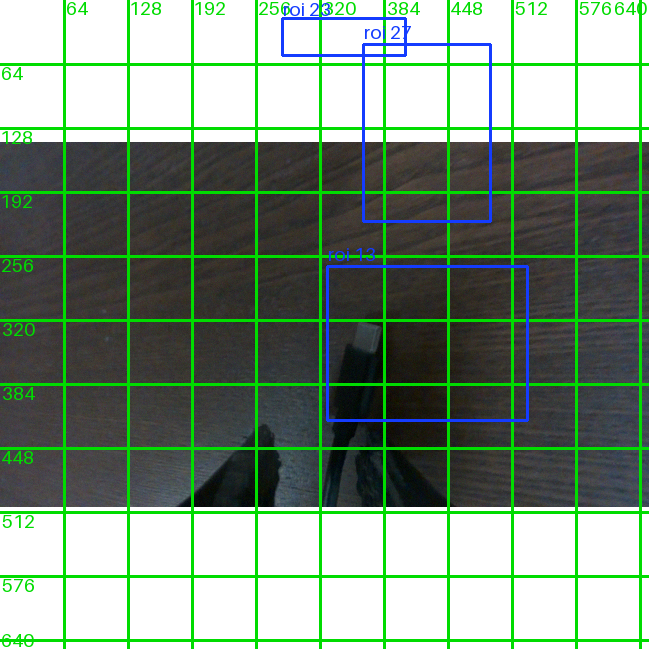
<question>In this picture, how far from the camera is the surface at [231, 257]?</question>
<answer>11.8 centimeters.</answer>
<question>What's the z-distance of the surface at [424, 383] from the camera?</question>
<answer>Somewhere near 9.0 centimeters.</answer>
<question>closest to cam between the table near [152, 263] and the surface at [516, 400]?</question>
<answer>Going with the surface at [516, 400].</answer>
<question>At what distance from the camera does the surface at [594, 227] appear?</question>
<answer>It's roughly 6.7 centimeters from the lens.</answer>
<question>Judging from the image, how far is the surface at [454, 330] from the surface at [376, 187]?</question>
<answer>Just about 4.3 centimeters.</answer>
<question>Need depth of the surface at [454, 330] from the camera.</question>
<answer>That's 8.4 centimeters.</answer>
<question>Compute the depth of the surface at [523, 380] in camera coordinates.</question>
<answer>7.8 centimeters, roughly.</answer>
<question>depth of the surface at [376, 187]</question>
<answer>8.9 centimeters, roughly.</answer>
